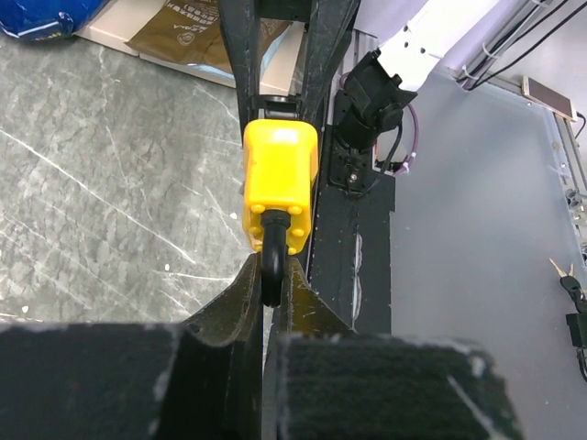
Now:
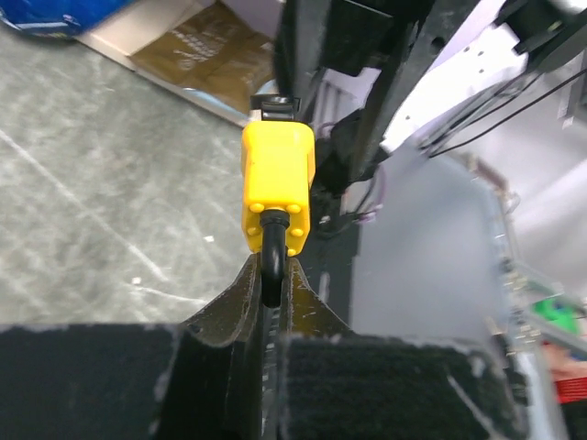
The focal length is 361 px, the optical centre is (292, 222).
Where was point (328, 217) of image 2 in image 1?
[355, 176]
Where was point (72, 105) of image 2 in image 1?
[83, 104]
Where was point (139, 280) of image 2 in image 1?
[168, 266]
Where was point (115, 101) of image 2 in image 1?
[122, 91]
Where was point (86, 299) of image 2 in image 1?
[121, 291]
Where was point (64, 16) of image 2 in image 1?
[59, 14]
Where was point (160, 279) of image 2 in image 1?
[189, 262]
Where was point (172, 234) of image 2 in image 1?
[195, 216]
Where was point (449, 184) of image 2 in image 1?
[497, 116]
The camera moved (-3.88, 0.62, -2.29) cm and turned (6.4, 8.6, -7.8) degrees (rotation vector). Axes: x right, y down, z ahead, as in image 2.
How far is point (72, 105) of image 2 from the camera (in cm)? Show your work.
Same point in image 1: (83, 104)
Lens distortion: small
With the camera's turn undone = (83, 104) rotated by (-6.4, -8.6, 7.8) degrees = (30, 105)
Shift in x = 30 - 72 = -42 px
Pixels from centre = 30 - 292 = -262 px
Depth = (focal length * move right - pixels from centre * move ahead) / shift = (361 * (-3.88) - (-262) * (-2.29)) / (-42) = (-1400.68 - 599.98) / (-42) = -2000.66 / (-42) = 47.6 cm
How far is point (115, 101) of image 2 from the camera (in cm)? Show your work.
Same point in image 1: (122, 91)
Lens distortion: small
With the camera's turn undone = (122, 91) rotated by (-6.4, -8.6, 7.8) degrees = (77, 100)
Shift in x = 77 - 115 = -38 px
Pixels from centre = 77 - 292 = -215 px
Depth = (focal length * move right - pixels from centre * move ahead) / shift = (361 * (-3.88) - (-215) * (-2.29)) / (-38) = (-1400.68 - 492.35) / (-38) = -1893.03 / (-38) = 49.8 cm
